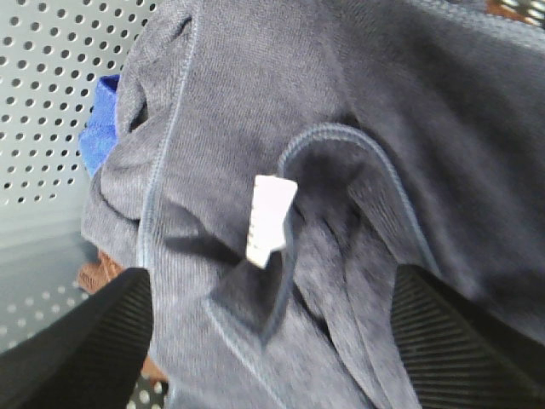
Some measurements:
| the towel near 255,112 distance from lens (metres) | 0.20 |
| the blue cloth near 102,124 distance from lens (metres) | 0.25 |
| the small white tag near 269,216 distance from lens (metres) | 0.13 |
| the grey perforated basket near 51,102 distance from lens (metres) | 0.24 |
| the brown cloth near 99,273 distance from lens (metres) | 0.24 |
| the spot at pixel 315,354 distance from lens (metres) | 0.18 |
